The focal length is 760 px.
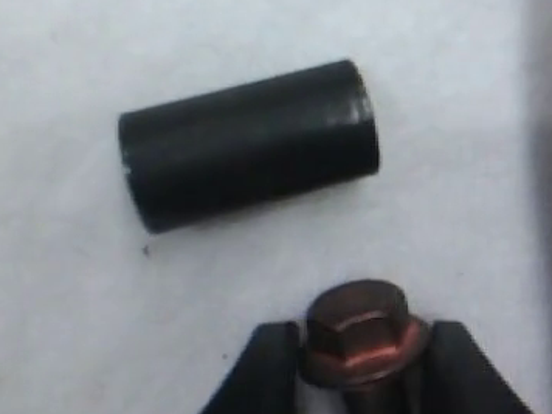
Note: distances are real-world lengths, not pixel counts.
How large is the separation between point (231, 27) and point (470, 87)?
0.038 m

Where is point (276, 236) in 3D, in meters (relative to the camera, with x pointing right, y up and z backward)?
(0.000, -0.005, -0.119)

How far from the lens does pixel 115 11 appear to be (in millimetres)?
111

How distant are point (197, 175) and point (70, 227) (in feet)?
0.086

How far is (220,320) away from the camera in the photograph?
0.122 metres

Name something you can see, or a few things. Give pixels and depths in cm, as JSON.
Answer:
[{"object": "bolt", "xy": [357, 331], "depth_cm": 10.8}, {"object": "sleeve", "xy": [250, 143], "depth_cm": 10.2}]

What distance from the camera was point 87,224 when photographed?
0.118 meters

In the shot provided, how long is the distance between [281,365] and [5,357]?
46mm

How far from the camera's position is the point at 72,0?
0.362 feet

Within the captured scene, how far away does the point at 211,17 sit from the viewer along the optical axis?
0.112 m

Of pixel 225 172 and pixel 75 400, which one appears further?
pixel 75 400

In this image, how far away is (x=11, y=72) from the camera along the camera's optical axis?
4.41 inches

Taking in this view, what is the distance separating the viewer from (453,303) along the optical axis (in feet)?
0.404

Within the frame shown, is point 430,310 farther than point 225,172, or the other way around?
point 430,310

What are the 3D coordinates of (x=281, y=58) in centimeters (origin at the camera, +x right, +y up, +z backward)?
(0.1, 2.2, -11.3)

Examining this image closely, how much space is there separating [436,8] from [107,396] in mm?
78

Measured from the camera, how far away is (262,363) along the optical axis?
101 mm
